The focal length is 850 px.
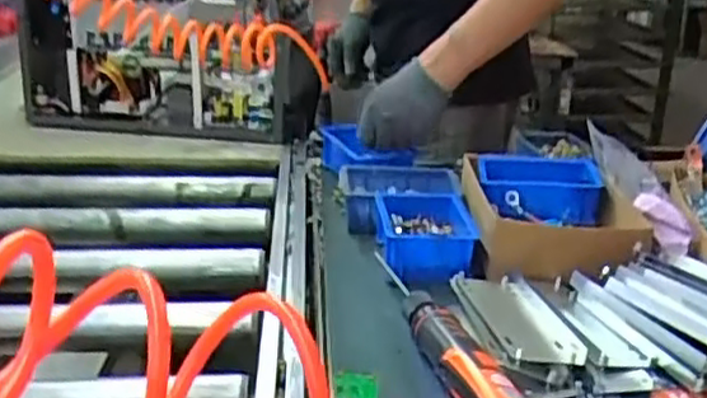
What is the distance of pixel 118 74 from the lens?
5.318 feet

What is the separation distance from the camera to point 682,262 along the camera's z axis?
33.74 inches

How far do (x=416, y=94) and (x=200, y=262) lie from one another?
385 millimetres

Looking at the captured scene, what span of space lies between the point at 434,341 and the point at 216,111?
1.002 meters

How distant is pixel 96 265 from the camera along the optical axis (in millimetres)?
1021

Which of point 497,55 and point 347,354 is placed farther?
point 497,55

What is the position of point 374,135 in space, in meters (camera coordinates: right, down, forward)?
(0.031, -0.091, 1.221)

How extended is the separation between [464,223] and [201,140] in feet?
2.236

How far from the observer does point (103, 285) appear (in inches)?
14.24

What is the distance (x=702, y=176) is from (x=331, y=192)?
1.601ft

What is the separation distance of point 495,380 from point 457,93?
742 millimetres

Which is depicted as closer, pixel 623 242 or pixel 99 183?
pixel 623 242

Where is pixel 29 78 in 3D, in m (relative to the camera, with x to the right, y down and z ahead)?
(-0.571, -0.213, 1.566)

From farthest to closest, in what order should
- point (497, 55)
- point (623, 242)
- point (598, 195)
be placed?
point (497, 55) > point (598, 195) > point (623, 242)

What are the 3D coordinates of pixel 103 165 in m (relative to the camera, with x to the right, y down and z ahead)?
(-0.402, -0.052, 1.413)

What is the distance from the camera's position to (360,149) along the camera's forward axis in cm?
123.8

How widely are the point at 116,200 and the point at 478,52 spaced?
0.594 meters

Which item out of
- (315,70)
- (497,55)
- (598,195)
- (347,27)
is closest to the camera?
(598,195)

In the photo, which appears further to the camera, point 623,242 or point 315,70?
point 315,70

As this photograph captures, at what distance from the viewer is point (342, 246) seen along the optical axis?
0.970 meters

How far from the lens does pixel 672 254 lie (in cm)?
86.3

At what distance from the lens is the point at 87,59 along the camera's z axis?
159.7 cm

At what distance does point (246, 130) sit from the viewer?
1.576 meters
